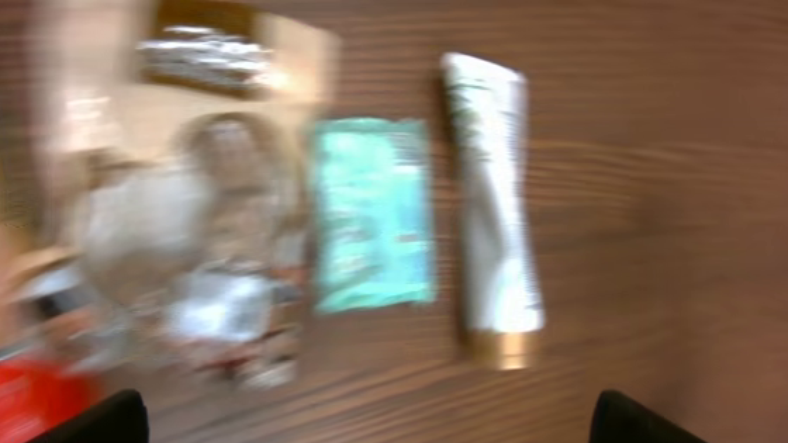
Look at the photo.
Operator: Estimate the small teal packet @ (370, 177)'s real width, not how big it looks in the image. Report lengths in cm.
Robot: 7.4 centimeters.
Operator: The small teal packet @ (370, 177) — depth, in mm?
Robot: 287 millimeters.
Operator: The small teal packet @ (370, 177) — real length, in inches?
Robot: 4.8 inches.
